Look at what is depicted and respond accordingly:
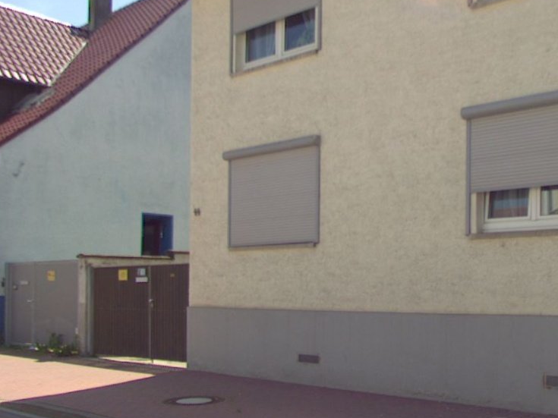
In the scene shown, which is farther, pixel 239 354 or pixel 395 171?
pixel 239 354

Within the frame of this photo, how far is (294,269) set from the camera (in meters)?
11.0

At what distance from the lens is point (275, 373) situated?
36.5ft

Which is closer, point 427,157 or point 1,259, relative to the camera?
point 427,157

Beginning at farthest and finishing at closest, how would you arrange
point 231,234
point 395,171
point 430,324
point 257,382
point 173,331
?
point 173,331 → point 231,234 → point 257,382 → point 395,171 → point 430,324

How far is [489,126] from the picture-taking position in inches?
347

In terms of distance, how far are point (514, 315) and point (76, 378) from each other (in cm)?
743

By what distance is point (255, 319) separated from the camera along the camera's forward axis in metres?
11.5

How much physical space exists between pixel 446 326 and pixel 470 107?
257 centimetres

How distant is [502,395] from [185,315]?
6.49 m

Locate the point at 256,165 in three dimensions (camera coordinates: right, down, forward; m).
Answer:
(-0.33, -0.64, 11.84)

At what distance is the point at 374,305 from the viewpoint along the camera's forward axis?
32.3ft

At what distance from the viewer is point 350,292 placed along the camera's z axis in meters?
10.2

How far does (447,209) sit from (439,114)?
118 cm

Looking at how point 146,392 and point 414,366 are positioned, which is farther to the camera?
point 146,392

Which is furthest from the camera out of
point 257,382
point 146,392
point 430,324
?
point 257,382

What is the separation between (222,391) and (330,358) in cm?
157

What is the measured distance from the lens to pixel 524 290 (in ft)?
27.2

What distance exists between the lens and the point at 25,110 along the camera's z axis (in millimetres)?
21605

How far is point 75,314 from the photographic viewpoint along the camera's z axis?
16032mm

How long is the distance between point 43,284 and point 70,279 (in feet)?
4.00

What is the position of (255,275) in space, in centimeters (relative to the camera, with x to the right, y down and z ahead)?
(-34, 100, 1168)

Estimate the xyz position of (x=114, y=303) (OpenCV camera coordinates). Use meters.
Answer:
(-3.13, 1.78, 14.89)
